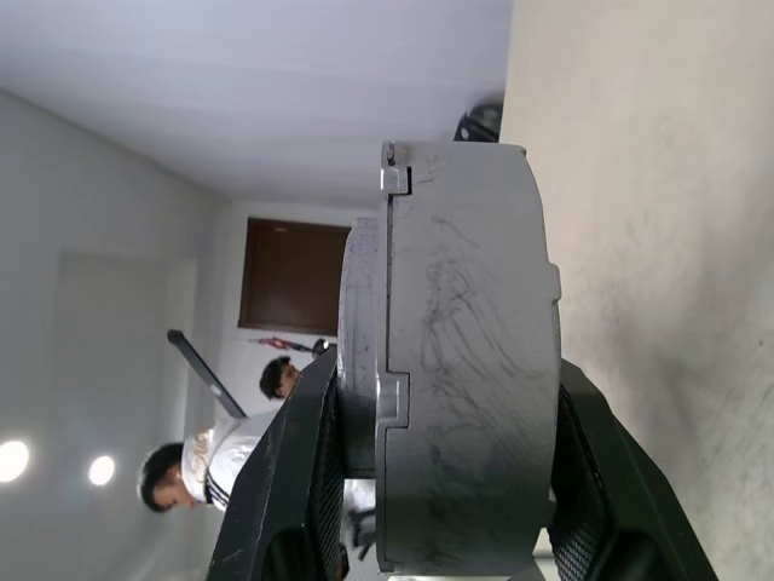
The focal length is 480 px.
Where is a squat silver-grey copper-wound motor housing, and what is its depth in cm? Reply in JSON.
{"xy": [450, 357], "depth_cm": 6.8}
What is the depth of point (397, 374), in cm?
6.8
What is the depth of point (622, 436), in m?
0.070
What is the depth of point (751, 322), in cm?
14.6
